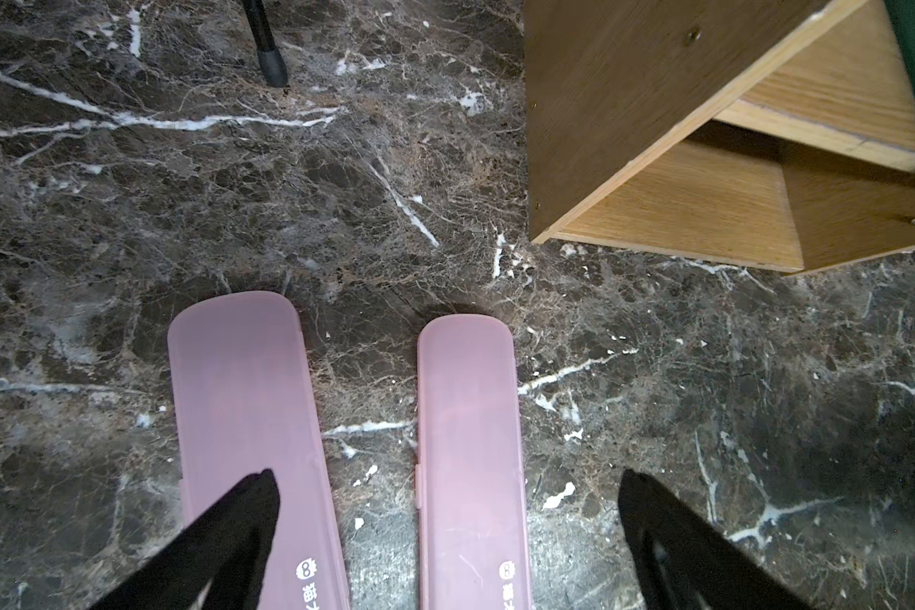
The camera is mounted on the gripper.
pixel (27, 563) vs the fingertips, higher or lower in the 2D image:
Lower
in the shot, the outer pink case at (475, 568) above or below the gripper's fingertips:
Below
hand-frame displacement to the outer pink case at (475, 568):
Right by 0.5 inches, down by 6.4 inches, forward by 2.4 inches
